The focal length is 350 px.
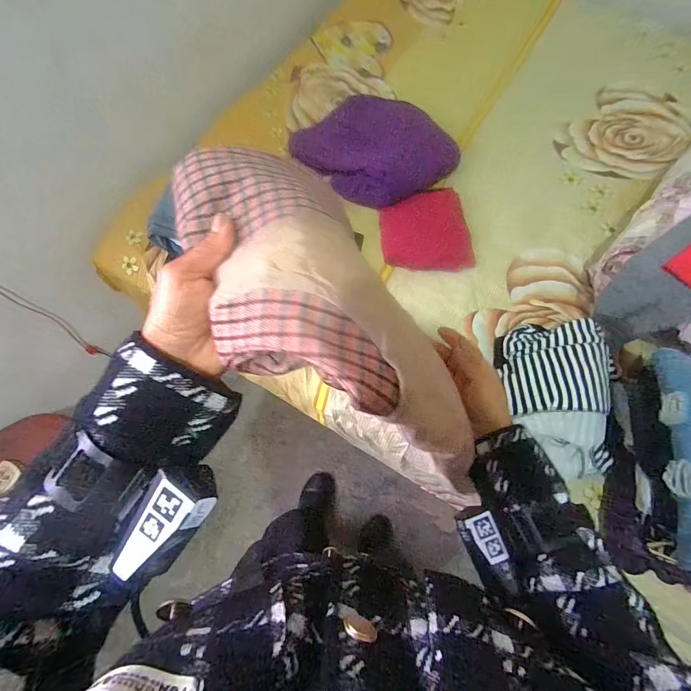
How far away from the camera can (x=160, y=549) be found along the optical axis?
0.641 ft

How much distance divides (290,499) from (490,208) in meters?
0.994

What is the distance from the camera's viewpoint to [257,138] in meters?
0.859

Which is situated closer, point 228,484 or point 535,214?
point 535,214

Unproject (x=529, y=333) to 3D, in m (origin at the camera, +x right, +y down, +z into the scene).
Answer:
(0.339, -0.021, 0.645)

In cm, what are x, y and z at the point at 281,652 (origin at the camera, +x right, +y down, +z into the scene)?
(-3.3, 15.8, 18.1)

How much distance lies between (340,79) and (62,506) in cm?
113.5

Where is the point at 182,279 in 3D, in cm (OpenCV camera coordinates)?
(-9.6, -3.9, 20.7)

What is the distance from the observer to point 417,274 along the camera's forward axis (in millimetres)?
725

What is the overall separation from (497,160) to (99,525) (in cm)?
101.1

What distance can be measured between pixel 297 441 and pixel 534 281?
88.1 centimetres

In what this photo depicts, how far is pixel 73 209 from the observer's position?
74.9 centimetres

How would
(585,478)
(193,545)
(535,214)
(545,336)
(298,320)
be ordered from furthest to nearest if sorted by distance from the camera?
1. (193,545)
2. (535,214)
3. (545,336)
4. (585,478)
5. (298,320)

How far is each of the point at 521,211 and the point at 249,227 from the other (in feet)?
2.522

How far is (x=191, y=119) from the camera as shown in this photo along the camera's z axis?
0.809 metres

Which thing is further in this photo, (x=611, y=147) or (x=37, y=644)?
(x=611, y=147)

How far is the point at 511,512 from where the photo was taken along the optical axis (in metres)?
0.310

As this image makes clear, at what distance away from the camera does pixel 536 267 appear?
0.727 metres

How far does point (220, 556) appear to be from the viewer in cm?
101.3

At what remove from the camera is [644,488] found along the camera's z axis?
488 mm

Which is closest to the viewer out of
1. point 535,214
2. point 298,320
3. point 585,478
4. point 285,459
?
point 298,320

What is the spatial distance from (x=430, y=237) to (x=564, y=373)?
13.82 inches

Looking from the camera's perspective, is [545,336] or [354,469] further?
[354,469]
